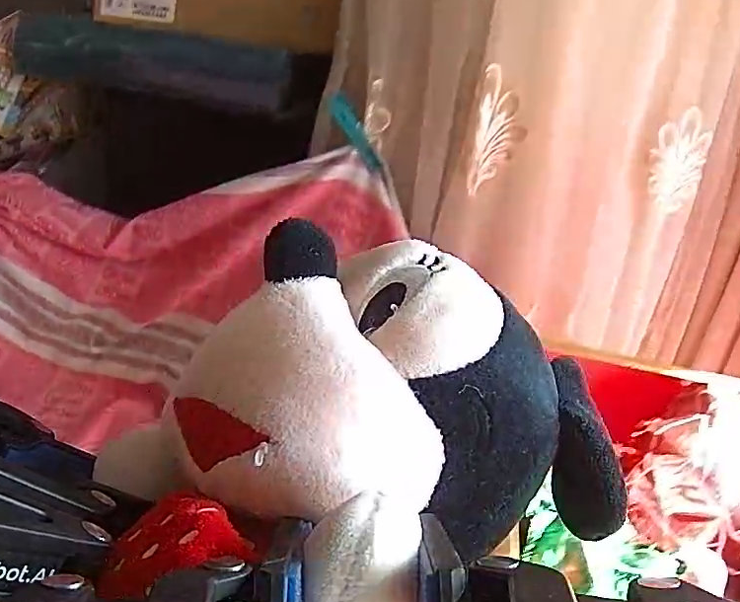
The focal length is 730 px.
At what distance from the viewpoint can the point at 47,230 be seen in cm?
69.6

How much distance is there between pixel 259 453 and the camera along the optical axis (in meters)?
0.151

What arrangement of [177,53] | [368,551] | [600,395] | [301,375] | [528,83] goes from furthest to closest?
[177,53]
[528,83]
[600,395]
[301,375]
[368,551]

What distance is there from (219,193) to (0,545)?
566mm

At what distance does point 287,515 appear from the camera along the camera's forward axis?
14.5cm

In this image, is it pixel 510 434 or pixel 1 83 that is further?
pixel 1 83

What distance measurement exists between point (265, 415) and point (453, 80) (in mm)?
462

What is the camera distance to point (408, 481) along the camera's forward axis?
0.493 feet

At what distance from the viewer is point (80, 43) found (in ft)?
2.409

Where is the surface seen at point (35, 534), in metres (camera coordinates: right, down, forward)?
(-0.059, 0.040, 0.116)

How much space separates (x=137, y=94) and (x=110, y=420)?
356 mm

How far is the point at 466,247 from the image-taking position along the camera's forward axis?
0.617 meters

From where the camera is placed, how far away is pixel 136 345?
2.368ft

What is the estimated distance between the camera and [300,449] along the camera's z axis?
5.84 inches

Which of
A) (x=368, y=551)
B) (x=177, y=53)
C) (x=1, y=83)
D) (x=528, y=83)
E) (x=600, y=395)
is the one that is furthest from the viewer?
(x=1, y=83)

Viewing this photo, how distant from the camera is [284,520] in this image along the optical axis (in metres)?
0.138

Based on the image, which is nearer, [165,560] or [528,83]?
[165,560]

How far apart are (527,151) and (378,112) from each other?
12.8cm

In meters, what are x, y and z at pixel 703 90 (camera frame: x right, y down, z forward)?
(0.277, -0.179, 0.555)

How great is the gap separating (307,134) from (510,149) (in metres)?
0.216

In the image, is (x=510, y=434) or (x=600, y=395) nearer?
(x=510, y=434)

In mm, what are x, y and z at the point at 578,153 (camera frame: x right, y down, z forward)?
(167, -120, 571)
